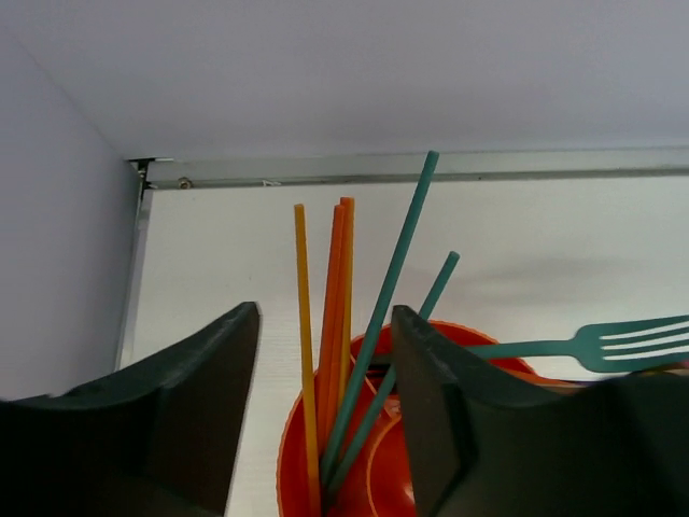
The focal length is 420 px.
the chopstick at (x=299, y=218) offset from the fingertips along pointing direction = 0.165 m
L/R of the chopstick at (x=299, y=218) w.r.t. gripper = left
